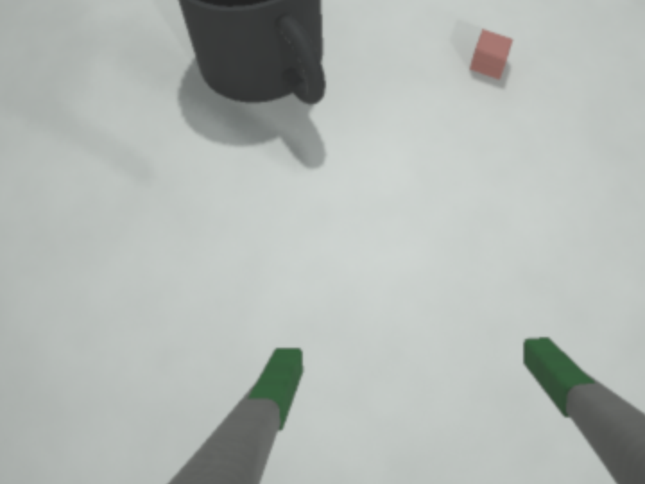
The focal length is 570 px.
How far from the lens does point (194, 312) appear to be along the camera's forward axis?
284 millimetres

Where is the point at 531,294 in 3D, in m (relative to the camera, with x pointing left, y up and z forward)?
(-0.107, -0.028, 0.281)

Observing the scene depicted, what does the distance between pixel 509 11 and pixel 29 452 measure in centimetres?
39.9

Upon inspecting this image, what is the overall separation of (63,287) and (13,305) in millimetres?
33

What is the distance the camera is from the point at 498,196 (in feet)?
0.995

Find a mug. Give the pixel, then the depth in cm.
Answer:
[253,34], 27.9 cm

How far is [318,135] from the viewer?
12.67 inches

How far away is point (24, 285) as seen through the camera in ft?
0.956

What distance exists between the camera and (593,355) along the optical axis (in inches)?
10.49

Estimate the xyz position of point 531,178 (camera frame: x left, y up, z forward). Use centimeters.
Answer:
(-11.7, 3.5, 30.7)

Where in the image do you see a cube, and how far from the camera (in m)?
[491, 54], 0.318 m

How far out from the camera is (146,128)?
1.077 feet

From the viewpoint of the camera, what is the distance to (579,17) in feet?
1.169

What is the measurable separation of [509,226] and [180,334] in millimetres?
181

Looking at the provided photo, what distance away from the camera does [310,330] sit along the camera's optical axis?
27.8cm
